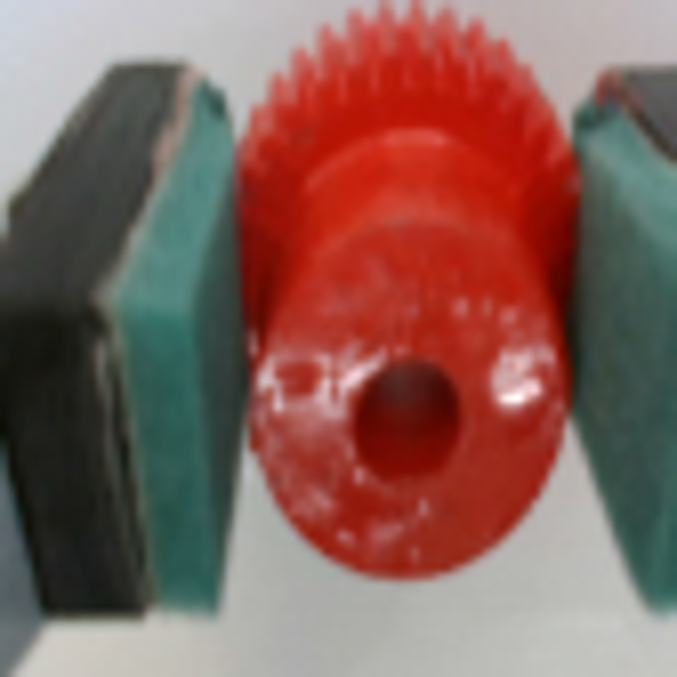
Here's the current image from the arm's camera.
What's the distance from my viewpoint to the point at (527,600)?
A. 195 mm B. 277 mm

B.

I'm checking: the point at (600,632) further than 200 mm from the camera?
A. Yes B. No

A.

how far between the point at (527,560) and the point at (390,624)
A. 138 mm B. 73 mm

B.

